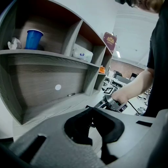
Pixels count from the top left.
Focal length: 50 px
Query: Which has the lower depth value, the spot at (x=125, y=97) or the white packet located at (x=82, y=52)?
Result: spot at (x=125, y=97)
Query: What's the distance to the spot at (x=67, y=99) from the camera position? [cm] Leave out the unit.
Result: 45.0
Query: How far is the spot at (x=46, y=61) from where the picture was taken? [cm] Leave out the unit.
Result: 24.2
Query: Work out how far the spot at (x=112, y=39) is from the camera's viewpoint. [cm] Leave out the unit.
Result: 40.2
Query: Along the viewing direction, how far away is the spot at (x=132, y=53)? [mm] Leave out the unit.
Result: 2104
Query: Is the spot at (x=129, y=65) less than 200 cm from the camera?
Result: Nope.
